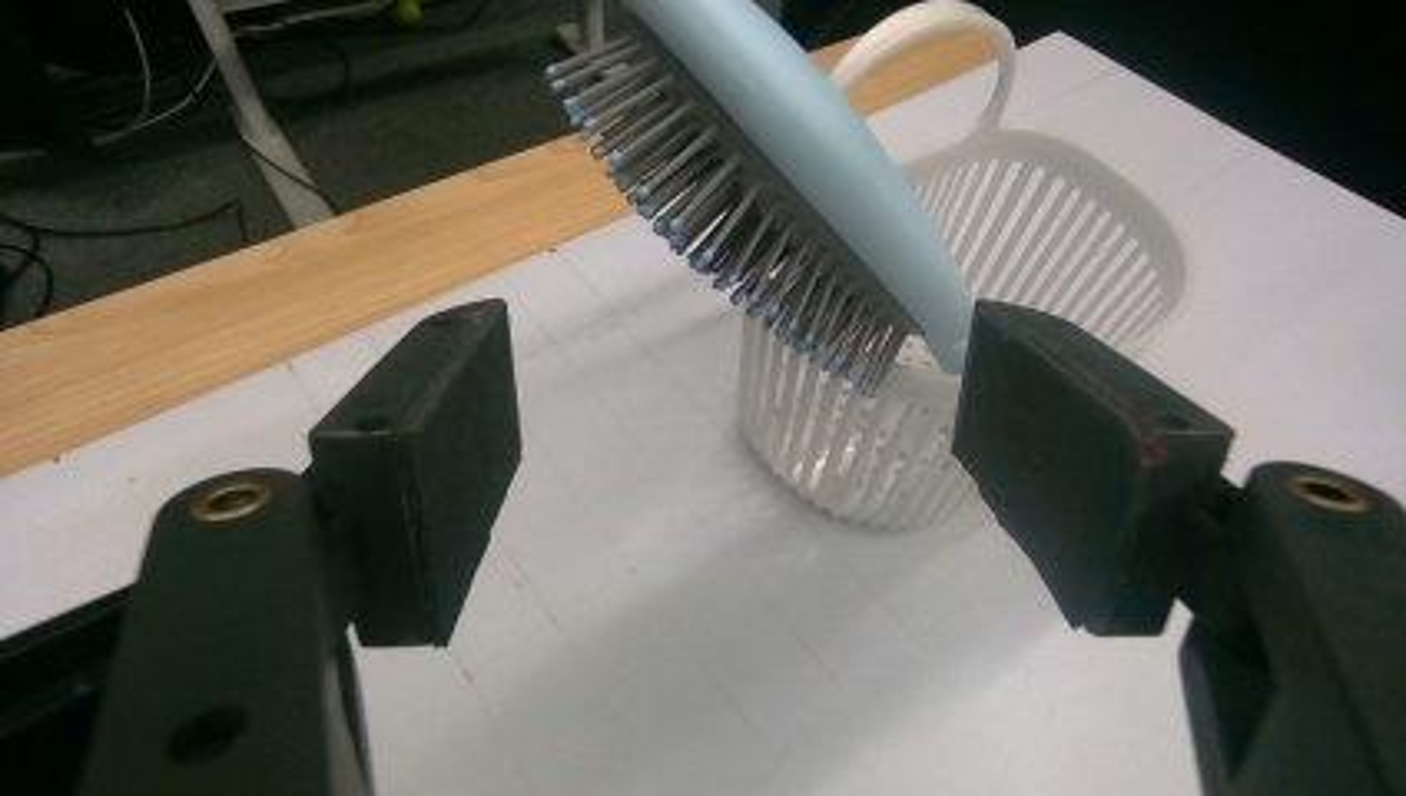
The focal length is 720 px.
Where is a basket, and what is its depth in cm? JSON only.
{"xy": [1066, 247], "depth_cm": 26.4}
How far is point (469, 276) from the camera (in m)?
0.346
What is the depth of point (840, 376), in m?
0.178
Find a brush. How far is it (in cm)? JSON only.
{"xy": [734, 144], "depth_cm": 12.4}
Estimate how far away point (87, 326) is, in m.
0.311
